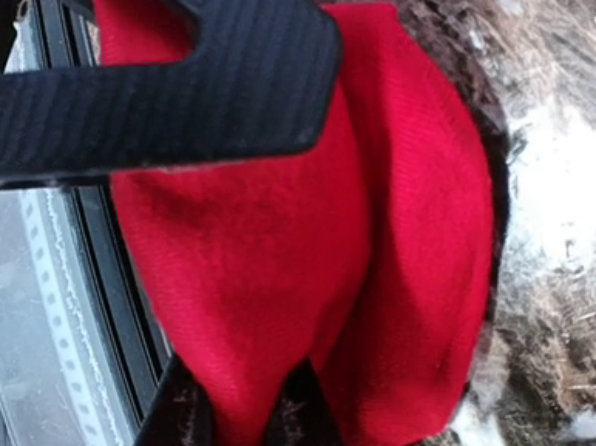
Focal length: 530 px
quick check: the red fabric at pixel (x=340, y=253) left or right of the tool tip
right
